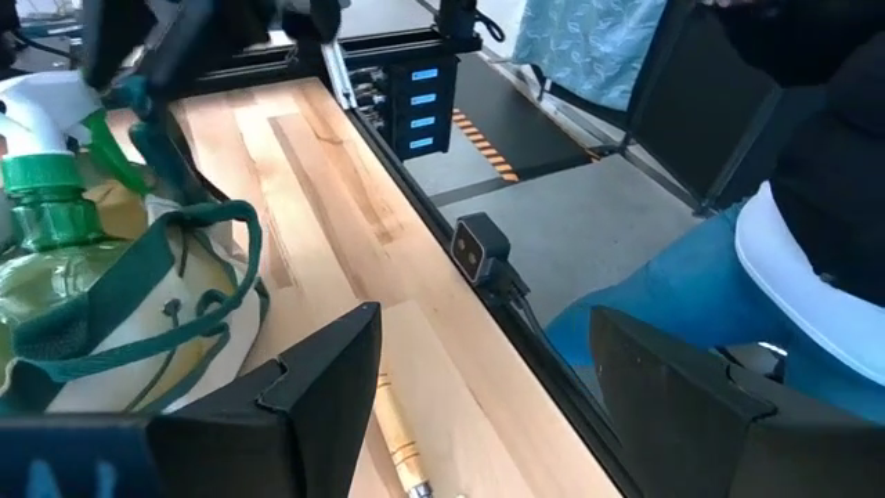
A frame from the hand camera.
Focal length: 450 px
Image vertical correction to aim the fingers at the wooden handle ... down
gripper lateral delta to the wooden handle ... 0.043 m to the left
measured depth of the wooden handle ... 0.298 m
